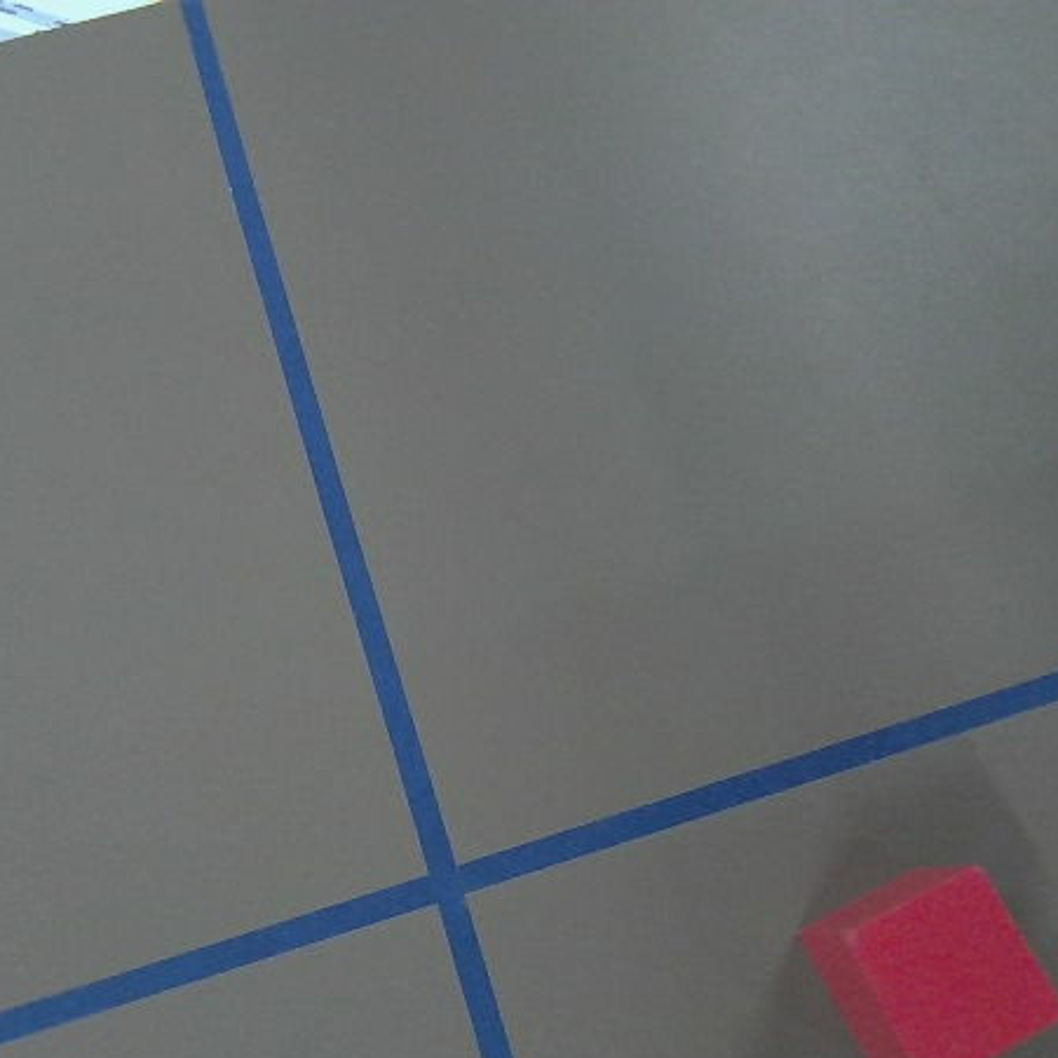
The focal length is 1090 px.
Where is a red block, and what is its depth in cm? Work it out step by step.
Pixel: (937, 979)
Endpoints: (849, 1021), (1017, 927)
Size in pixels = sqrt((1017 - 849)^2 + (1021 - 927)^2) = 193 px
Real size ≈ 6.3 cm
Distance from the camera = focal length * real size / size in pixels = 1090 * 6.3 / 193 = 35.6 cm
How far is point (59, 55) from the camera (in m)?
0.482
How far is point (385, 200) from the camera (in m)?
0.461
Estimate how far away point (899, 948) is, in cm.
33.1
